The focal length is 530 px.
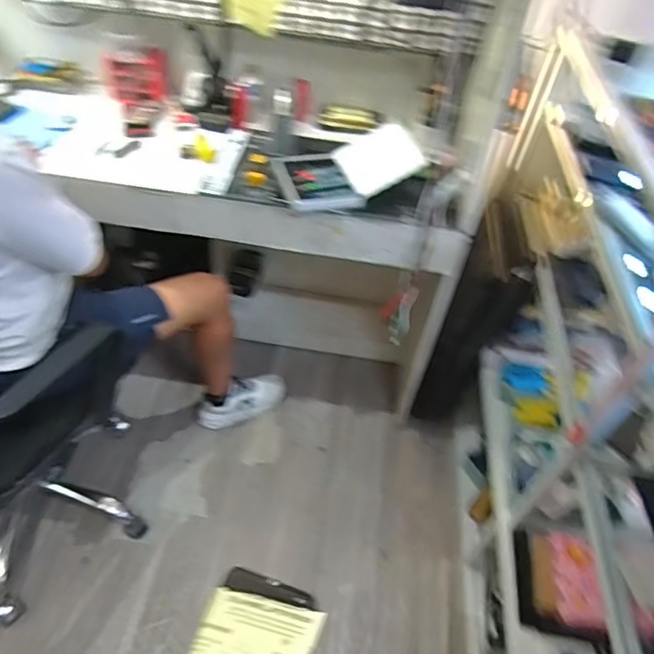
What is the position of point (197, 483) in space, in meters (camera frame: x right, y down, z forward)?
(-0.375, 0.452, 1.519)

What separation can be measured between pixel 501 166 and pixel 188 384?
3.799 ft

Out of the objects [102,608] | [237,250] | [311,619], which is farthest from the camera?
[237,250]

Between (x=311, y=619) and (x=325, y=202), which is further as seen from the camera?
(x=325, y=202)

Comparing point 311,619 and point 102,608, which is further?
point 102,608

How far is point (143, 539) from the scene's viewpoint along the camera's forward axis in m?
1.390

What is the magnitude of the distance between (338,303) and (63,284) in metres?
0.958

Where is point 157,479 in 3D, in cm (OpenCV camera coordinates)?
(-48.9, 43.8, 151.4)

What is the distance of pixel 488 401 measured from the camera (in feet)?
4.687

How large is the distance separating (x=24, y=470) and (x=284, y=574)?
0.667 meters

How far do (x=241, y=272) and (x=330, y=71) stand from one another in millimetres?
686

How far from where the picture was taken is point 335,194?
1138 mm

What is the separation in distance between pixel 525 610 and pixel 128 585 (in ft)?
3.085

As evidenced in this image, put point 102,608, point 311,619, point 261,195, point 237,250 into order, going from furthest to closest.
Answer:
point 237,250
point 102,608
point 261,195
point 311,619

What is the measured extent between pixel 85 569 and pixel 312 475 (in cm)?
62.3

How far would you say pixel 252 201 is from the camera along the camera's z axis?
1157 millimetres

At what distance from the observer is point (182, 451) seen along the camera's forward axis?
1.587 meters

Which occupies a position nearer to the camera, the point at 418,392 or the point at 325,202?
the point at 325,202

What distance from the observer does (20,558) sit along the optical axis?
134.3cm

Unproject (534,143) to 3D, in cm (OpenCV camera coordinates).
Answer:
(58.7, -52.0, 148.8)

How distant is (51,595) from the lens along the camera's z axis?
127.8 cm

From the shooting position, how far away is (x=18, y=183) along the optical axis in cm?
81.3

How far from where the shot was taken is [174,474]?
1.532m
